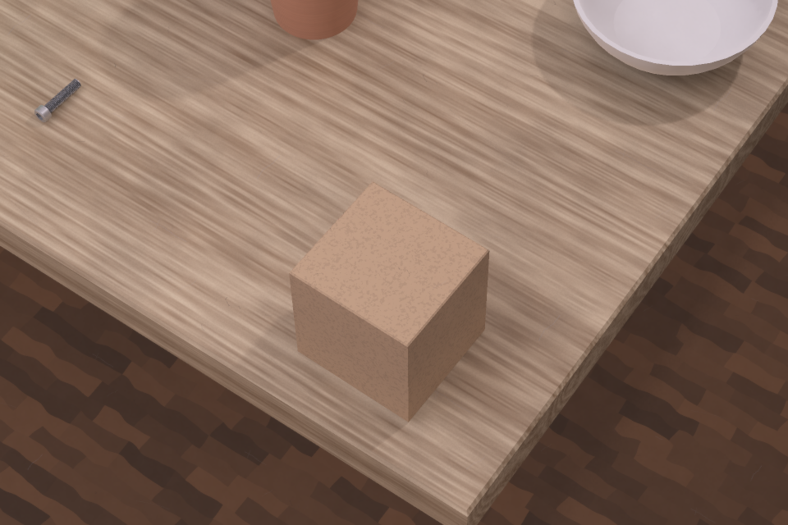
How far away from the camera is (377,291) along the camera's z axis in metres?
0.864

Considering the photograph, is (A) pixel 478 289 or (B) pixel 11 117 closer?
(A) pixel 478 289

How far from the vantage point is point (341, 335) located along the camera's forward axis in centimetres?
88.6

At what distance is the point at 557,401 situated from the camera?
36.53 inches

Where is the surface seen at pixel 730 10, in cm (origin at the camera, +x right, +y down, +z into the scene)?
(19.8, -14.9, 105.0)

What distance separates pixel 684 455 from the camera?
1693 mm

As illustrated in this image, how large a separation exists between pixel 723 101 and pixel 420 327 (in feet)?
0.904

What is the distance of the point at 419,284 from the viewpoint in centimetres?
86.6

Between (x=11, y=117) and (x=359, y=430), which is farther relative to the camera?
(x=11, y=117)

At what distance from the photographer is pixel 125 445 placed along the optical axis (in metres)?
1.707

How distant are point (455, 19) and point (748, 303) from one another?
0.815m

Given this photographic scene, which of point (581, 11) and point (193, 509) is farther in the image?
point (193, 509)

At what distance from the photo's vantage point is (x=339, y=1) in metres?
1.027

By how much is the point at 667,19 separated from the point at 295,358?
313 mm

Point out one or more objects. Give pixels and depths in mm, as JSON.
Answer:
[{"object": "box", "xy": [390, 299], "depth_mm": 861}]

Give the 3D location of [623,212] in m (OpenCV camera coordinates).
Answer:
(0.126, -0.028, 0.981)

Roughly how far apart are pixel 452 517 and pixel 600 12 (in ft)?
1.076

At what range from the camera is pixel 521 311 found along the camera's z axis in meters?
0.947
